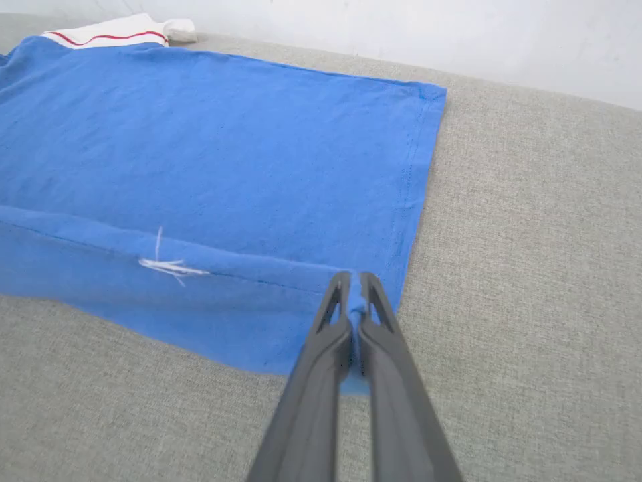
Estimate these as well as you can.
Comparing the garment located at (198,155) with pixel (463,275), the nearer to the camera is pixel (463,275).
Taking depth into account, pixel (112,395) and the garment located at (198,155) are 17 centimeters apart.
Pixel (142,150) appears at a camera distance of 28 centimeters.
In camera coordinates, pixel (521,222) has a depth of 22 centimeters.
The range from the camera to pixel (251,442) is 16 centimeters.
In this photo, of pixel (536,316) and pixel (100,168), the more distant one is pixel (100,168).
The range from the camera to pixel (112,395) is 18 centimeters.
Pixel (142,150) lies at a distance from pixel (536,316) of about 30 centimeters.
